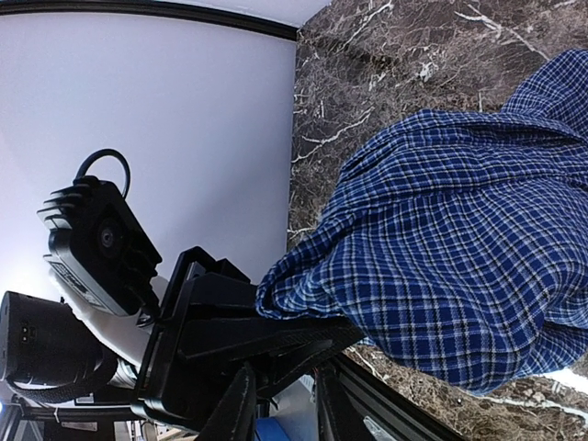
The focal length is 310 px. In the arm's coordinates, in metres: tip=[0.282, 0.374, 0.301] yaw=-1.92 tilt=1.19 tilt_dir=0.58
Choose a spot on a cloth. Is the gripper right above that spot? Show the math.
Cloth: at (447, 243)
Spot straight below the gripper: (556, 292)
Error right in the image ≈ 0.021 m (measured in the arm's xy plane; from this camera angle, the point appears left of the landing spot)
Error up in the image ≈ 0.045 m
Image right, in the arm's axes = (cos(yaw), sin(yaw)) = (cos(-1.92), sin(-1.92)) = (-0.342, -0.940)
Image up, in the arm's axes = (-sin(yaw), cos(yaw)) = (0.940, -0.342)
Move = error right · image right + error up · image up = 0.021 · (-0.342, -0.940) + 0.045 · (0.940, -0.342) = (0.035, -0.035) m
Goal = tip + move = (0.282, 0.374) + (0.035, -0.035) = (0.317, 0.339) m
Length of the move = √(0.035² + (-0.035)²) = 0.049 m
Lined up (within 0.02 m)? 0.049 ≥ 0.02, so no
